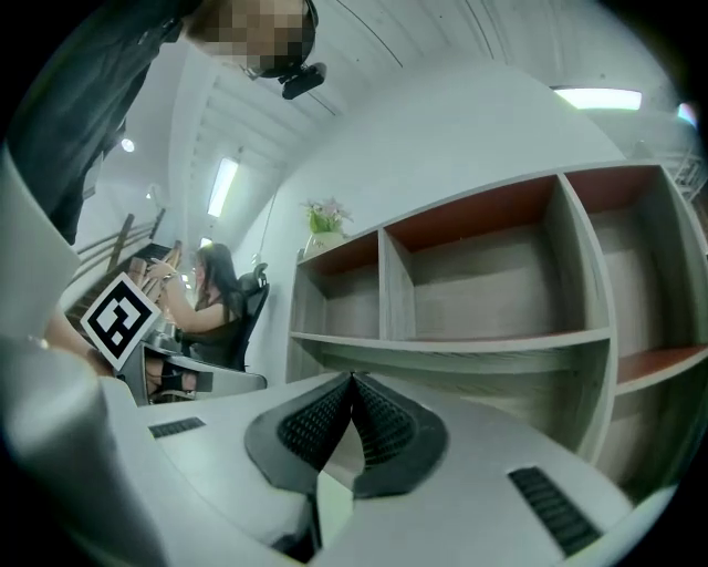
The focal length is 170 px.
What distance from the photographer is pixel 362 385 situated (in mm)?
91

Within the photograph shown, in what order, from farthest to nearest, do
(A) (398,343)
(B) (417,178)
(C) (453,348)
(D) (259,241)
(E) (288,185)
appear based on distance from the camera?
(D) (259,241) → (E) (288,185) → (B) (417,178) → (A) (398,343) → (C) (453,348)

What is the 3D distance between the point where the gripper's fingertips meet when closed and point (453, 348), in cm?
15.2

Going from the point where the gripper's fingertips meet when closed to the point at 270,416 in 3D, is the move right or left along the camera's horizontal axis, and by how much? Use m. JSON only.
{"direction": "left", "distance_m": 0.024}

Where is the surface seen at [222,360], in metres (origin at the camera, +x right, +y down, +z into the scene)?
(-0.576, 0.325, 0.578)

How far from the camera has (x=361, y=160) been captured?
0.656 m

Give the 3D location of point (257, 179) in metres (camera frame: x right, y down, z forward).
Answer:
(-1.268, -1.374, 1.762)

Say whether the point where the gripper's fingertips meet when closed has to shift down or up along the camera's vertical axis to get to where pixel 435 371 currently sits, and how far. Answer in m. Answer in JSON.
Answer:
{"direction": "down", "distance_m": 0.118}

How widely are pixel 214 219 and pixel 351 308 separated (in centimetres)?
339.5

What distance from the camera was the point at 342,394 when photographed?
8.9 centimetres

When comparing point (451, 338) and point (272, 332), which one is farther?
point (272, 332)

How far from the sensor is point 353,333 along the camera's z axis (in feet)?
1.514

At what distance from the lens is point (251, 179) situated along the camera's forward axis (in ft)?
5.729

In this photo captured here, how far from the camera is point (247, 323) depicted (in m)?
0.678

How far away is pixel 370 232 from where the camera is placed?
32.1cm

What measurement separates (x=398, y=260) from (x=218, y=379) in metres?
0.333

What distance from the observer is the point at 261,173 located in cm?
169.4

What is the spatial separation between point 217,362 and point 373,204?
0.894 m

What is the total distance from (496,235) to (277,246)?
114.8 centimetres

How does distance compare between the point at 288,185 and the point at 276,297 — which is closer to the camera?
the point at 276,297

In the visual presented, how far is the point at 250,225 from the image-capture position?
6.711 feet

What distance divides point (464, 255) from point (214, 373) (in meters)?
0.432

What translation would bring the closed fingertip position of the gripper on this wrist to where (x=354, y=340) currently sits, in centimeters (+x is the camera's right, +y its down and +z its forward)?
(0.6, 4.4, 18.3)

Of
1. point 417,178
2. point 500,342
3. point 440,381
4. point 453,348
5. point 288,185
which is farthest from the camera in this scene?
point 288,185

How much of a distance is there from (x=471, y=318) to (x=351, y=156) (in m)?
0.879

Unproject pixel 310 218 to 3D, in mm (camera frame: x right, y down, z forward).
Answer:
(-135, -203, 472)

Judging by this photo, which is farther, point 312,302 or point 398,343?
point 312,302
